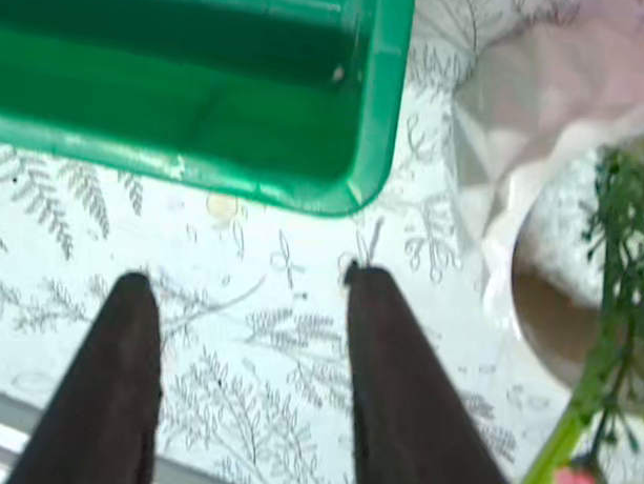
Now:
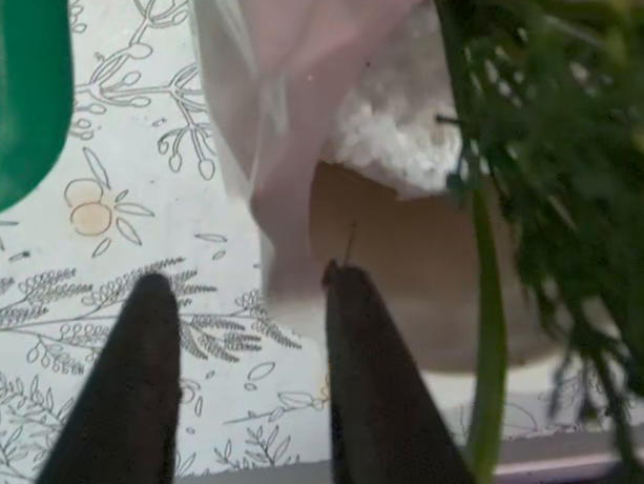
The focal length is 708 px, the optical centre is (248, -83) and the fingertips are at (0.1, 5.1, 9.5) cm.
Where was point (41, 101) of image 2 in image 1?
[374, 163]
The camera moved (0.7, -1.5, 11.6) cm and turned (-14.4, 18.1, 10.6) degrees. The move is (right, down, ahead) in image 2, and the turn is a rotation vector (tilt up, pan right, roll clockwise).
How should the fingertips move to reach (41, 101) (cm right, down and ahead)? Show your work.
Same point in image 1: (374, 163)
Lens distortion: small, but non-square pixels can throw off triangulation
Depth ~ 10.6 cm
Right of the camera ~ -3.1 cm
Down from the camera ~ 2.6 cm
Offset = (right, down, depth) - fingertips = (-3.1, 2.6, 10.6) - (0.1, 5.1, 9.5) = (-3.2, -2.5, 1.1) cm
Between the fingers? no
